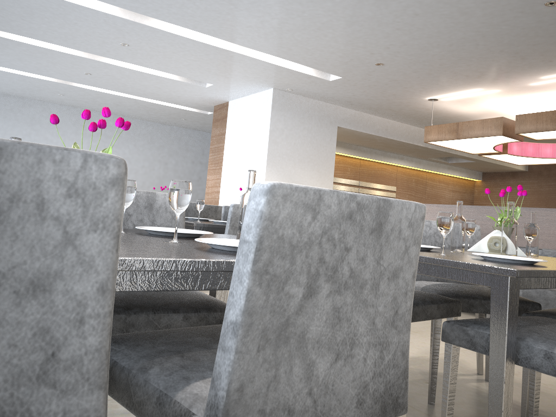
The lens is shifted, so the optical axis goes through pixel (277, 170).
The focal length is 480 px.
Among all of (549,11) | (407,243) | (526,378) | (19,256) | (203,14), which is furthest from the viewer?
(203,14)

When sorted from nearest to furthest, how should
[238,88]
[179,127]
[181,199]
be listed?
[181,199]
[238,88]
[179,127]

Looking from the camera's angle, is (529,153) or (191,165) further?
(191,165)

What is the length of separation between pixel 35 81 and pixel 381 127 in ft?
18.6

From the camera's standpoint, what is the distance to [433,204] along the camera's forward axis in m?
5.56

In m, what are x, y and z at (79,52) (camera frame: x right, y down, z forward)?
(-2.52, -1.49, 6.08)

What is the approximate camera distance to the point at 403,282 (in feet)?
2.75

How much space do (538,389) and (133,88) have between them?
7.01 m

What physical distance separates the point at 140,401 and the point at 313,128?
6.56m

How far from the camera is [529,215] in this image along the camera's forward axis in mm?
4643

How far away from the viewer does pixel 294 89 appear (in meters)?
6.78

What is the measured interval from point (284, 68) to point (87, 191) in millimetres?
5532

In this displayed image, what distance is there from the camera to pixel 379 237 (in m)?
0.78

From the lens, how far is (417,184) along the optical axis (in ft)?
34.3

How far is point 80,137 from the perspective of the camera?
378 inches

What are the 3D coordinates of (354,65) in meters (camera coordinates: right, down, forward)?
(0.88, -1.20, 5.52)

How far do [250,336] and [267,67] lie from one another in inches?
214

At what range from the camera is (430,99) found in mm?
6655

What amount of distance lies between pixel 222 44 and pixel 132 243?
464cm

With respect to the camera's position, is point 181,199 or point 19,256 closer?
point 19,256

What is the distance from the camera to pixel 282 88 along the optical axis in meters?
6.75

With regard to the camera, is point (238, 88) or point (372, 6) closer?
point (372, 6)

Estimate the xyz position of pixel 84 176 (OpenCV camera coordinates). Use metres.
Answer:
(-0.18, 0.01, 0.45)
